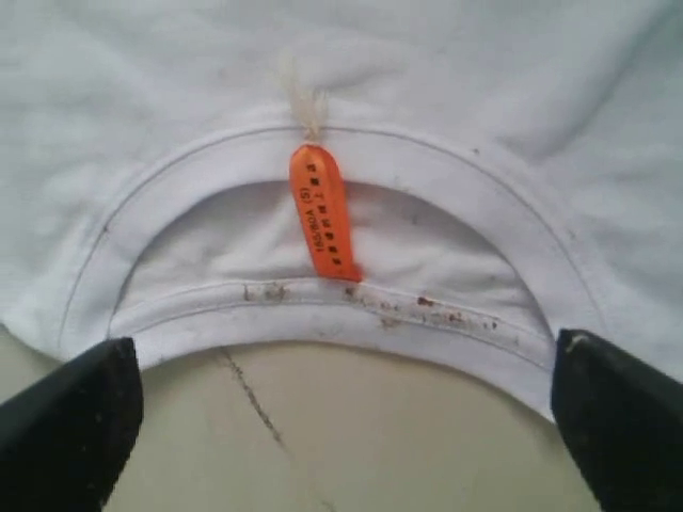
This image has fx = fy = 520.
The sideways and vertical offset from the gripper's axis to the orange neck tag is 1.0 cm left and 2.5 cm up.
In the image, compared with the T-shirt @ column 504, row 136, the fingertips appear lower.
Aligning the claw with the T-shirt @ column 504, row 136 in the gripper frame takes 5.2 cm right and 4.1 cm up.
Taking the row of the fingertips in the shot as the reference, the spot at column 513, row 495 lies below it.
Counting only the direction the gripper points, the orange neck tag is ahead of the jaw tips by 7.1 cm.
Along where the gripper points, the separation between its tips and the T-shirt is 7.2 cm.
